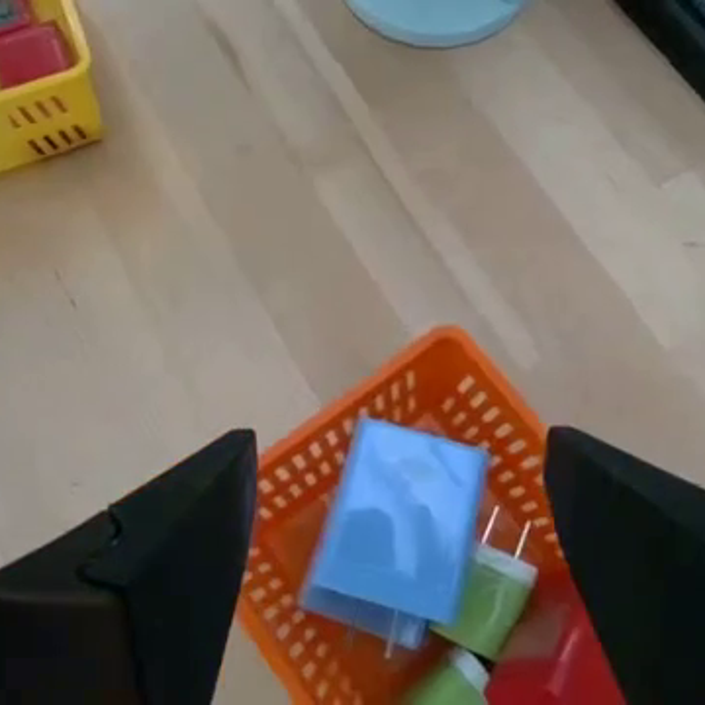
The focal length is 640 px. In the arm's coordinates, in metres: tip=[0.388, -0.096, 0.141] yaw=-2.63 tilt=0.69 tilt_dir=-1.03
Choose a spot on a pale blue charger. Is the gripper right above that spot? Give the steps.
Pale blue charger: at (396, 523)
Spot straight below the gripper: (389, 507)
Gap right in the picture ≈ 0.003 m
Gap up in the picture ≈ -0.005 m
Picture right, in the arm's axes = (cos(yaw), sin(yaw)) = (cos(-2.63), sin(-2.63)) = (-0.872, -0.490)
Picture up, in the arm's axes = (-sin(yaw), cos(yaw)) = (0.490, -0.872)
Move = gap right × picture right + gap up × picture up = 0.003 × (-0.872, -0.490) + (-0.005) × (0.490, -0.872) = (-0.005, 0.003) m
New position = tip + move = (0.388, -0.096) + (-0.005, 0.003) = (0.383, -0.093) m
Distance to move = √((-0.005)² + 0.003²) = 0.006 m
Lined up (within 0.02 m)? 0.006 < 0.02, so yes
